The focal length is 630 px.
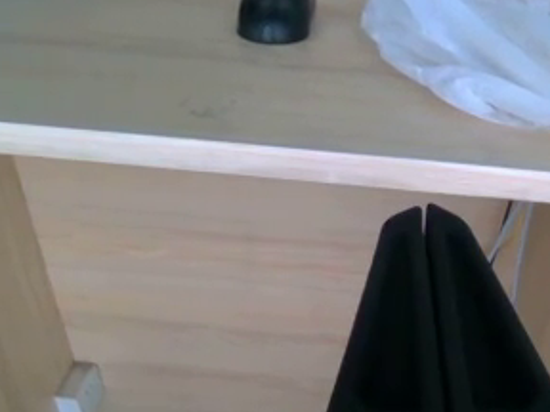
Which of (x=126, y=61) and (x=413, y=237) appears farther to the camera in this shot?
(x=126, y=61)

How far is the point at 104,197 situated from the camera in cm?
93.7

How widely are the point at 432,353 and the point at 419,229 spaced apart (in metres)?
0.03

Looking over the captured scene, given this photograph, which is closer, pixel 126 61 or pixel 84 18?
pixel 126 61

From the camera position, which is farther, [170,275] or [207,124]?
[170,275]

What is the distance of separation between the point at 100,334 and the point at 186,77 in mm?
791

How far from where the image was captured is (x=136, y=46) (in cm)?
44.1

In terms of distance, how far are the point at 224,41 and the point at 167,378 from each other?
2.688ft

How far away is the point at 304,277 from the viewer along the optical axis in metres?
0.97

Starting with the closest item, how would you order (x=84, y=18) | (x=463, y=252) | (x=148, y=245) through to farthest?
(x=463, y=252) → (x=84, y=18) → (x=148, y=245)

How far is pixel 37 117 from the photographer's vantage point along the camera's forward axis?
35.2cm

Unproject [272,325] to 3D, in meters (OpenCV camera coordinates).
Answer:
(-0.010, 0.198, 1.032)

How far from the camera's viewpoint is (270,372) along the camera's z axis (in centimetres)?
109.6

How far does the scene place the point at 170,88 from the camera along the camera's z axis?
38.4cm

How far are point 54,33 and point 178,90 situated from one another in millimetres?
130

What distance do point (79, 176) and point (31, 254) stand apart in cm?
14.8

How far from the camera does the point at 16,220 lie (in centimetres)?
93.4

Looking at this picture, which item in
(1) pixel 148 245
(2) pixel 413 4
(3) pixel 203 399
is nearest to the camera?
(2) pixel 413 4

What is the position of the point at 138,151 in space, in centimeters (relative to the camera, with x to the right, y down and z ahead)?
(-6.9, -2.6, 33.6)

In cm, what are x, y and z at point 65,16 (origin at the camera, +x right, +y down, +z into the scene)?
(-14.7, -13.2, 48.6)

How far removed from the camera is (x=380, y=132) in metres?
0.34

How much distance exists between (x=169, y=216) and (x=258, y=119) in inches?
24.03

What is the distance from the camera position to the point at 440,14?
1.196 ft
